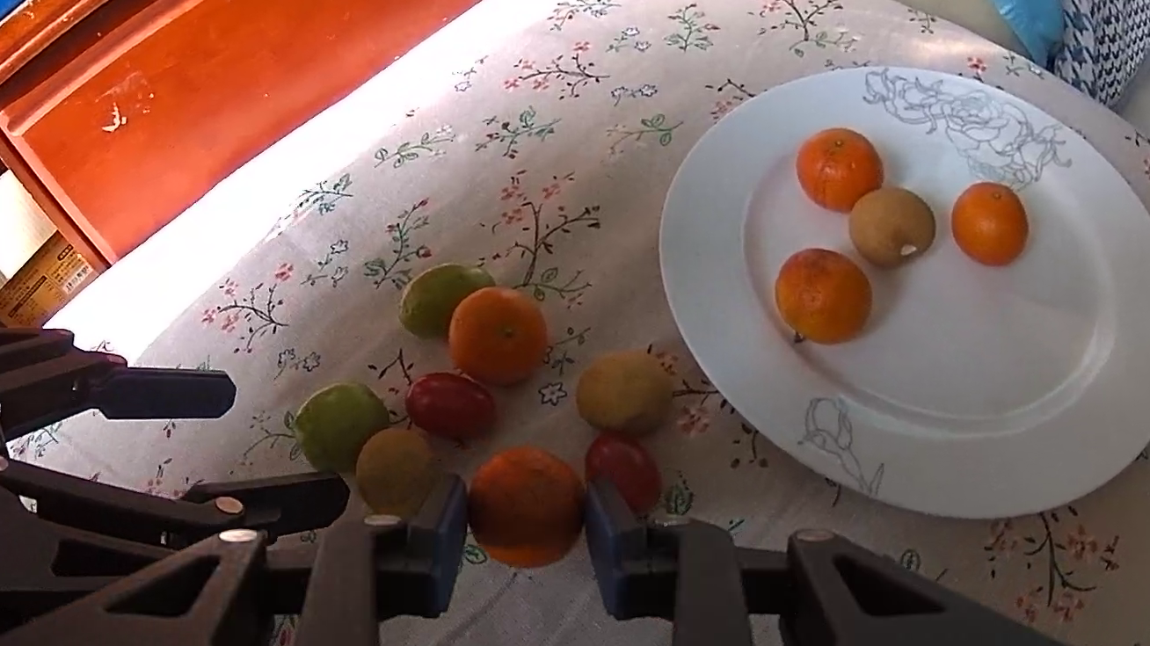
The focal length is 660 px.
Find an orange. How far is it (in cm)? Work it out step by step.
Position in the image: (525, 505)
Edges: (526, 446), (526, 568)
Apparent size = 568 - 446 = 122 px
Physical size: about 2.7 cm
Depth = focal length * physical size / apparent size = 660 * 2.7 / 122 = 14.6 cm
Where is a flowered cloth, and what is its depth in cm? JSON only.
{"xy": [549, 99], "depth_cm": 32.3}
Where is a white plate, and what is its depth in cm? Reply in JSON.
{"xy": [1059, 433], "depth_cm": 14.3}
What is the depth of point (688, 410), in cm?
19.8
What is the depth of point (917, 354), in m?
0.178
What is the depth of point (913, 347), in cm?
18.0
